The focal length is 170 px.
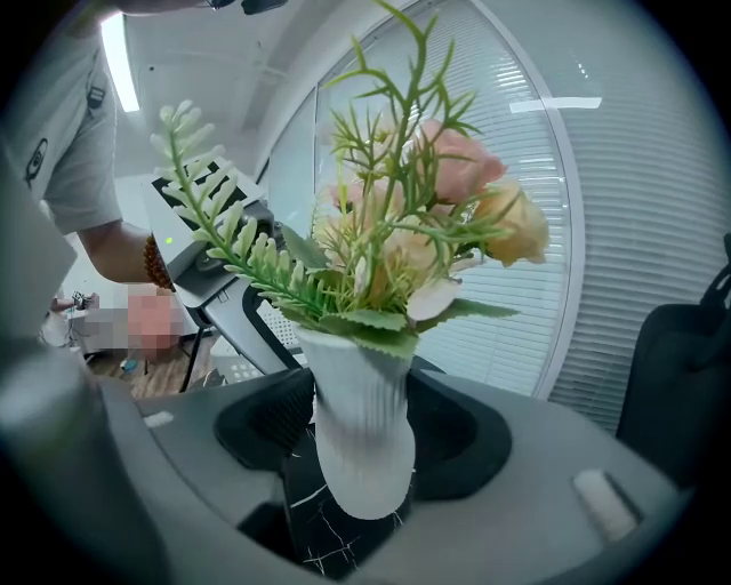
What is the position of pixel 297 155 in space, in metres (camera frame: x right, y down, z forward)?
(-0.529, -1.044, 1.117)

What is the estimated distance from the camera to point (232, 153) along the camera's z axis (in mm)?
1988

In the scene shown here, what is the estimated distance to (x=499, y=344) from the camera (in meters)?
0.402

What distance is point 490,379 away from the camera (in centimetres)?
42.4

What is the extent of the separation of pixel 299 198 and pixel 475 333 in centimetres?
131.9

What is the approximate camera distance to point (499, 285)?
15.25 inches

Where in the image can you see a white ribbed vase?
[360,423]

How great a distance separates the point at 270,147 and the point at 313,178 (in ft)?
4.719

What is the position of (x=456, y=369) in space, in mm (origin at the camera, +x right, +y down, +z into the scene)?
(308, 274, 509)

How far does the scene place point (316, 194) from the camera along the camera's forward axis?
0.959m

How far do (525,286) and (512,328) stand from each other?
11.9 cm

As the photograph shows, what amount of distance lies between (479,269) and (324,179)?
915 mm

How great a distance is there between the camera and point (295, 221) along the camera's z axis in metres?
1.238

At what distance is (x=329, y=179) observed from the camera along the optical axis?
0.858m

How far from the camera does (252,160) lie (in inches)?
87.82
